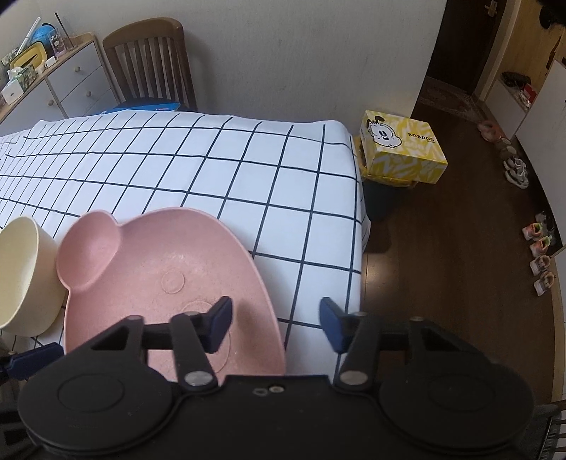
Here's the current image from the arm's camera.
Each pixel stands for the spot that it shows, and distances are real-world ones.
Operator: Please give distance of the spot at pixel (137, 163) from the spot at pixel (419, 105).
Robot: Roughly 2052 millimetres
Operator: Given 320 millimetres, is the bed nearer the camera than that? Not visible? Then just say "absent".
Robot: absent
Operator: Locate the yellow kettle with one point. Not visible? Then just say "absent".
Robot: absent
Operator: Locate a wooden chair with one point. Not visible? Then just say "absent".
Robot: (149, 64)
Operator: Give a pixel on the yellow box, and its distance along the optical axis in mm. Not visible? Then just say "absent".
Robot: (403, 149), 748 millimetres
